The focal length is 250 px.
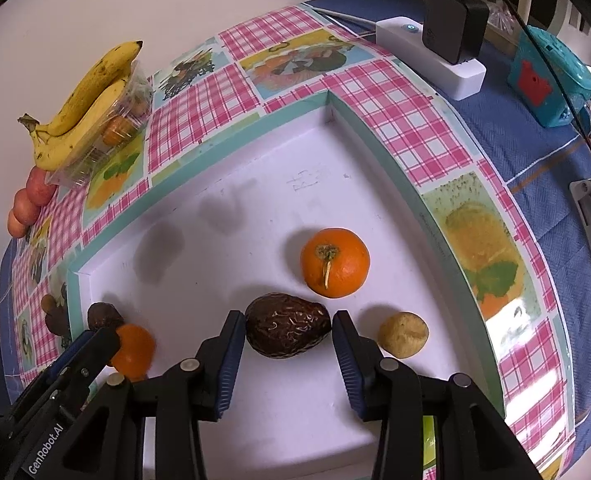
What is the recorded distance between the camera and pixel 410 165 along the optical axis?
0.507 feet

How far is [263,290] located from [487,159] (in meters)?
0.187

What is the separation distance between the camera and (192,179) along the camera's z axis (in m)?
0.174

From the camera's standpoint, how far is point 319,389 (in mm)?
127

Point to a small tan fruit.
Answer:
(403,334)

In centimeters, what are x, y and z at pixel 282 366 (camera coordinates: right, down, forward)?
(-0.7, 7.4, 13.6)

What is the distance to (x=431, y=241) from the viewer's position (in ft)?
0.397

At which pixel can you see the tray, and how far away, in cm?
(247, 200), 17.2 cm

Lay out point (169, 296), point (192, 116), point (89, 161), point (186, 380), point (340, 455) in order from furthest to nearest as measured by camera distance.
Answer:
1. point (89, 161)
2. point (192, 116)
3. point (169, 296)
4. point (340, 455)
5. point (186, 380)

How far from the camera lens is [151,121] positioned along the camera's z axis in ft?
0.808

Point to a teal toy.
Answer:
[548,76]

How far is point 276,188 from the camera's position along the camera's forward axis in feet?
0.553

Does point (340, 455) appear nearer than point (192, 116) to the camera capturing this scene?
Yes

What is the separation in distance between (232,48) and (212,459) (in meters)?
0.434

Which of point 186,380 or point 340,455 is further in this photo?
point 340,455

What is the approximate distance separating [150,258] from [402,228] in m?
0.185

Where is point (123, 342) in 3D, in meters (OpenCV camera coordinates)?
(-0.118, 0.069, 0.134)

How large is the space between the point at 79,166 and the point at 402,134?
0.359 meters

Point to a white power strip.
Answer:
[432, 56]

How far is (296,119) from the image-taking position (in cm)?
16.4

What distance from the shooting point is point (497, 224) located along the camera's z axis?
13.0 cm
